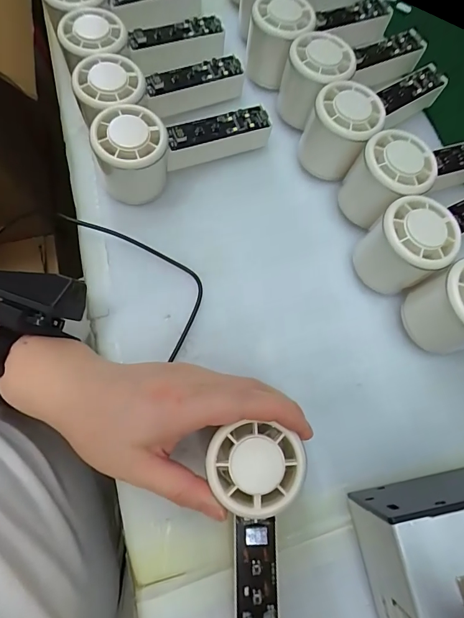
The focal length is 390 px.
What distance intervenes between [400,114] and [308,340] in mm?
223

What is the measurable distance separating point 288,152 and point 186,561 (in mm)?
330

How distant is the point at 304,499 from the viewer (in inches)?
10.58

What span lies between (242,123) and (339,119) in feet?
0.266

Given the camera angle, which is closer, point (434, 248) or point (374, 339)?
point (434, 248)

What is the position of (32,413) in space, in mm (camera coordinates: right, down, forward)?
(-127, 67, 248)

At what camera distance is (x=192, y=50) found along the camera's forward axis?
37.5 cm

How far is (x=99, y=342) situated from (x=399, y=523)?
235 mm

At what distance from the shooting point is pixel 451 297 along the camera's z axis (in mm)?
253

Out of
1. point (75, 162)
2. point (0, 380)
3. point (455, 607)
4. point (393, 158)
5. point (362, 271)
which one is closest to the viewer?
point (455, 607)

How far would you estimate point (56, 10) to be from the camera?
0.345 m

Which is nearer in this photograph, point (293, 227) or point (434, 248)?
point (434, 248)

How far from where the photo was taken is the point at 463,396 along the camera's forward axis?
0.970 ft

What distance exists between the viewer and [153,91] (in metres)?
0.332

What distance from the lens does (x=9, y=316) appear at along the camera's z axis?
0.249 metres

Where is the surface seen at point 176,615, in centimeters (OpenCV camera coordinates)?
(-3.5, 19.3, 24.5)

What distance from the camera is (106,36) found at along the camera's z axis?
1.051 feet

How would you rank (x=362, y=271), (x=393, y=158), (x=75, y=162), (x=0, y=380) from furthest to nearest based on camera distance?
1. (x=75, y=162)
2. (x=362, y=271)
3. (x=393, y=158)
4. (x=0, y=380)

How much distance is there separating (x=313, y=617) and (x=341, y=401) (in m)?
0.138

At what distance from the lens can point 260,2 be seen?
33.9 cm

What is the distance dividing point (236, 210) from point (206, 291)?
0.264 ft

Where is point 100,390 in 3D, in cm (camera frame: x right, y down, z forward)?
(-7.7, 4.8, 22.9)
